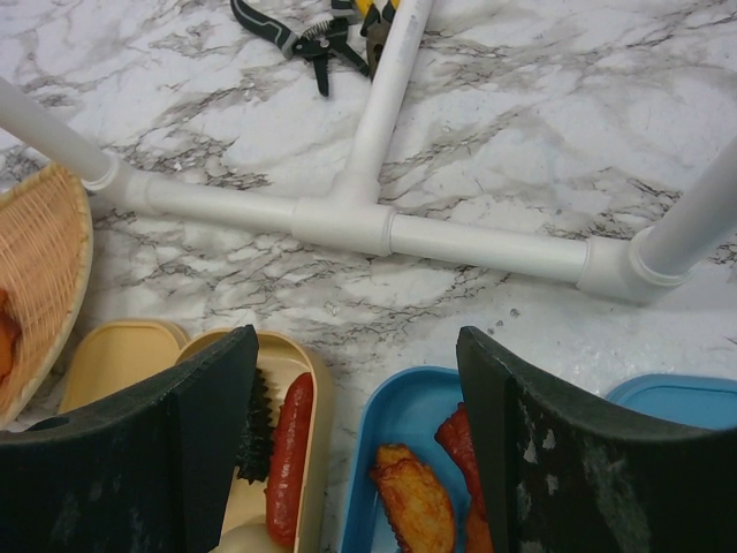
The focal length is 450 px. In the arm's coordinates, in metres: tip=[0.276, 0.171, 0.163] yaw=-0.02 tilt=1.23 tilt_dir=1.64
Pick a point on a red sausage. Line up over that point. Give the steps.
Red sausage: pixel (293, 426)
Where the gripper would land: (412, 381)
Error right in the image ≈ -0.071 m
Error up in the image ≈ -0.022 m
Image right, in the arm's axes = (cos(yaw), sin(yaw)) = (cos(-0.02), sin(-0.02)) = (1.000, -0.020)
Image up, in the arm's axes = (-sin(yaw), cos(yaw)) = (0.020, 1.000)
Move = error right × image right + error up × image up = -0.071 × (1.000, -0.020) + (-0.022) × (0.020, 1.000) = (-0.071, -0.021) m
New position = tip + move = (0.276, 0.171) + (-0.071, -0.021) = (0.205, 0.150) m
Distance to move = √((-0.071)² + (-0.021)²) = 0.074 m
Lined up before the move (within 0.02 m)? 0.074 ≥ 0.02, so no
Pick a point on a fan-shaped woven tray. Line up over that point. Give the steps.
Fan-shaped woven tray: pixel (44, 212)
Where the gripper would land: (412, 381)
Error right in the image ≈ -0.306 m
Error up in the image ≈ 0.153 m
Image right, in the arm's axes = (cos(yaw), sin(yaw)) = (cos(-0.02), sin(-0.02)) = (1.000, -0.020)
Image up, in the arm's axes = (-sin(yaw), cos(yaw)) = (0.020, 1.000)
Move = error right × image right + error up × image up = -0.306 × (1.000, -0.020) + 0.153 × (0.020, 1.000) = (-0.303, 0.159) m
New position = tip + move = (0.276, 0.171) + (-0.303, 0.159) = (-0.027, 0.330) m
Distance to move = √((-0.303)² + 0.159²) = 0.342 m
Lined up before the move (within 0.02 m)? 0.342 ≥ 0.02, so no
